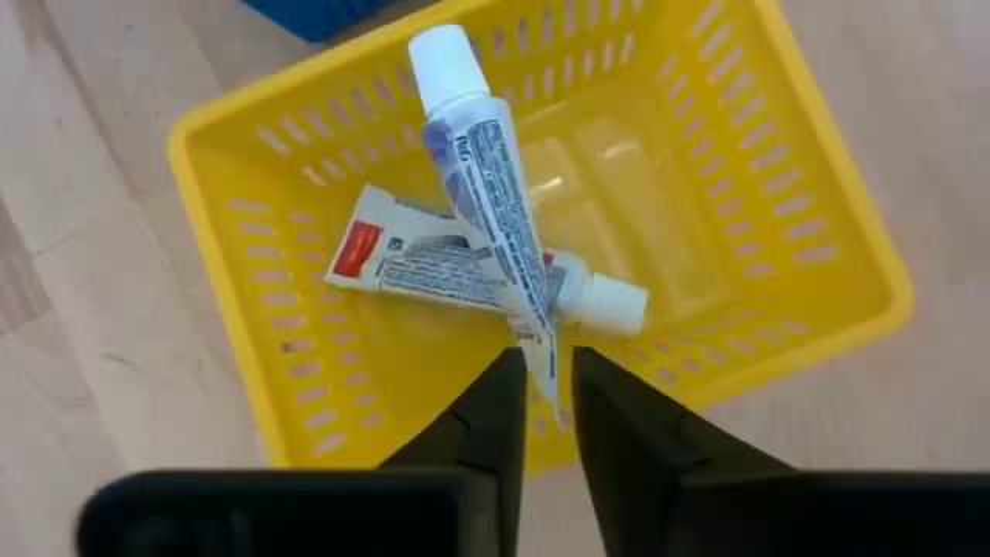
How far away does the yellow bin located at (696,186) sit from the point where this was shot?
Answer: 0.165 m
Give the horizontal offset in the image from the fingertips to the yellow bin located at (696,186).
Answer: 0.055 m to the right
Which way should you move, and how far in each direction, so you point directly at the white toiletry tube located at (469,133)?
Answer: 0.017 m to the left, 0.047 m up
